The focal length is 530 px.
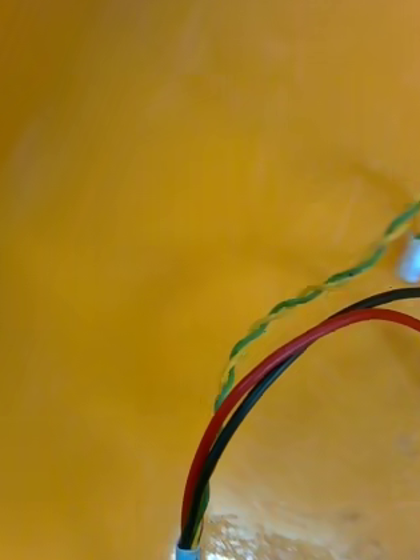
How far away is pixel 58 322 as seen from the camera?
117mm

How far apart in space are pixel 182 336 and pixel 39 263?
3.5cm

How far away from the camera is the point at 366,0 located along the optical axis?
0.331ft

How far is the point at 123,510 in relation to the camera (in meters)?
0.130

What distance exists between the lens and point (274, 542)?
0.133 metres

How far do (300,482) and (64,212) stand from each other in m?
0.085

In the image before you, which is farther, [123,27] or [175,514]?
[175,514]

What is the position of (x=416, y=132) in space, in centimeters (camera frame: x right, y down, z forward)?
(4.0, -2.8, 10.7)

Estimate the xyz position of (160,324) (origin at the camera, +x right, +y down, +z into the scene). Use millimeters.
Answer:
(-11, 10, 117)

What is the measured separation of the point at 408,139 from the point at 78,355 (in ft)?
0.273

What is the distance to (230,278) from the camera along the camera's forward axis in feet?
0.375

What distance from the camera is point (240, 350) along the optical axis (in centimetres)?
11.9

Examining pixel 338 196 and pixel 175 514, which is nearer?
pixel 338 196

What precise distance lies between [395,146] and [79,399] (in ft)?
0.288

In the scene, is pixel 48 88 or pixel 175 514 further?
pixel 175 514

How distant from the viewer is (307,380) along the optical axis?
121 mm

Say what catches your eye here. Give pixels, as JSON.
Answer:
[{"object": "cables", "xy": [278, 362]}]

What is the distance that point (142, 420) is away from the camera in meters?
0.123
